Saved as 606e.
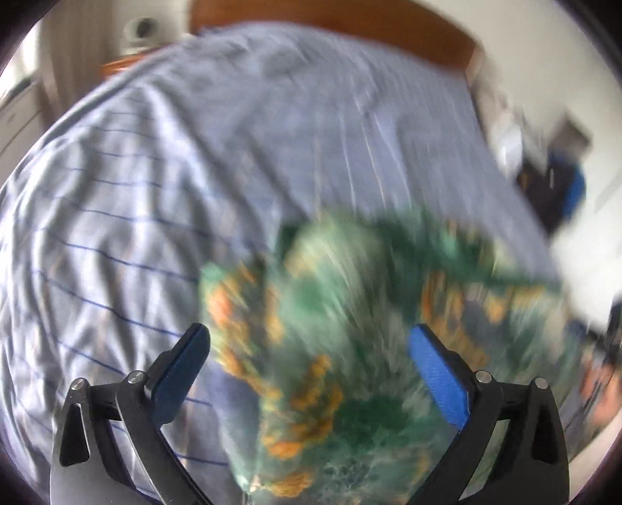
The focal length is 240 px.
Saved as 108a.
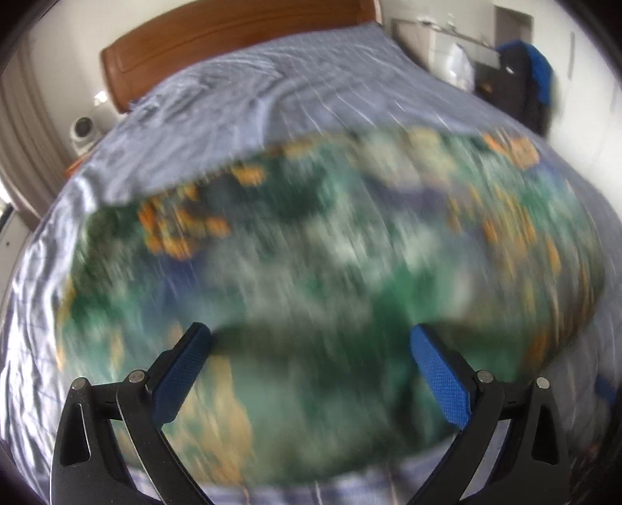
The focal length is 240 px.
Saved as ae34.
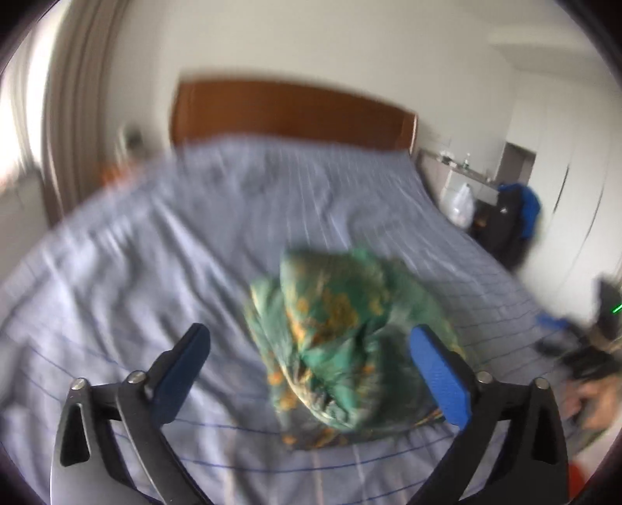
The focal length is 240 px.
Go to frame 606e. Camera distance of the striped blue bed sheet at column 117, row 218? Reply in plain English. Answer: It's about 20.3 centimeters away.
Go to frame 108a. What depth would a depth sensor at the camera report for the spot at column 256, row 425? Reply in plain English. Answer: Maybe 9.0 centimeters.
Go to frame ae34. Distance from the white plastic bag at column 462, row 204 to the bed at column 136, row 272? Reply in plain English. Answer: That's roughly 194.9 centimeters.
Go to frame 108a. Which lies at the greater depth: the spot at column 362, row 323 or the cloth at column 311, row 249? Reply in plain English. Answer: The cloth at column 311, row 249, by depth.
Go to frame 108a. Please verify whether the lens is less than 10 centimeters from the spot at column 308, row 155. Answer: No.
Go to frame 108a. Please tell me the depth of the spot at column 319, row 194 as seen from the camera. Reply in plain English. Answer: Roughly 15.6 centimeters from the viewpoint.
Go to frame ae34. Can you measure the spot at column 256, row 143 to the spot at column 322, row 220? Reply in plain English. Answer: Somewhere around 82.2 centimeters.
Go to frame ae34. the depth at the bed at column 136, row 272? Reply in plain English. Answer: Depth: 39.2 centimeters.
